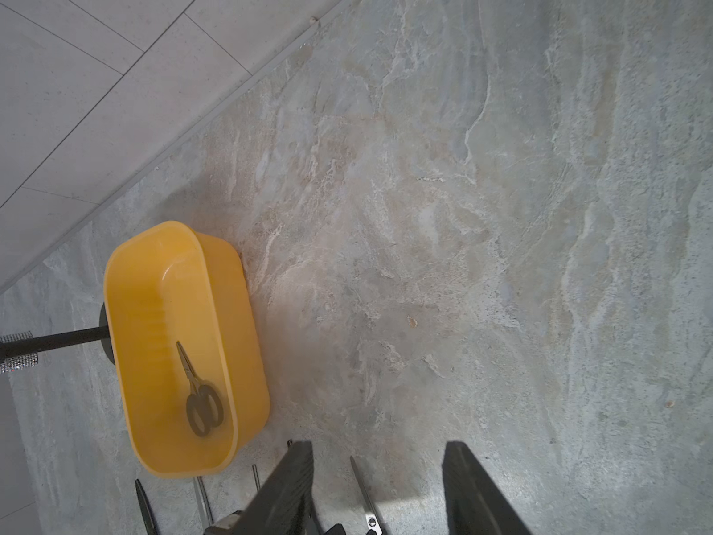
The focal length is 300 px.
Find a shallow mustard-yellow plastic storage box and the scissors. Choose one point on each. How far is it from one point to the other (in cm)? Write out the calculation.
Shallow mustard-yellow plastic storage box: pixel (174, 275), depth ≈ 40.3 cm
Scissors: pixel (204, 407), depth ≈ 38.5 cm
Gap across the image ≈ 16.6 cm
Depth gap = 40.3 - 38.5 = 1.8 cm
Total distance = √(gap across the image² + depth gap²) = √(16.6² + 1.8²) = 16.7 cm
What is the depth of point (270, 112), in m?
0.35
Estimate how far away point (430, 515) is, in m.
0.29
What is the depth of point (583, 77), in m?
0.24
